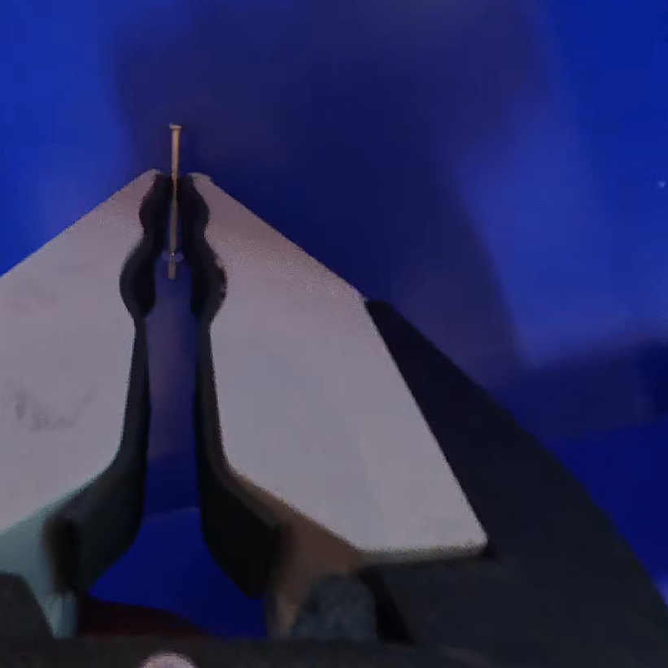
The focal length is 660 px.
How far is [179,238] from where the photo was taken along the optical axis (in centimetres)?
14.2

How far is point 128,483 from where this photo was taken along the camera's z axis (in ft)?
0.241

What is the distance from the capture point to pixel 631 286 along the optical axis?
0.171 metres

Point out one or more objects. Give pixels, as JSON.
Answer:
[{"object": "thin screw", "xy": [175, 159]}]

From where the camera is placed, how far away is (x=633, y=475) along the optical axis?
16.4 centimetres

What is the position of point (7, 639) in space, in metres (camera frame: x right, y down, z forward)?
(-0.028, 0.025, 0.054)

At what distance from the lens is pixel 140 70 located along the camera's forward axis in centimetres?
15.0

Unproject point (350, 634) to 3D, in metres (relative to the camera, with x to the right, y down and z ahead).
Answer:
(0.000, 0.025, 0.063)

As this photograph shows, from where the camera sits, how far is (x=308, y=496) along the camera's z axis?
73mm

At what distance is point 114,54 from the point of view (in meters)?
0.148

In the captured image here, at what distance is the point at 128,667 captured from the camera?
0.175ft
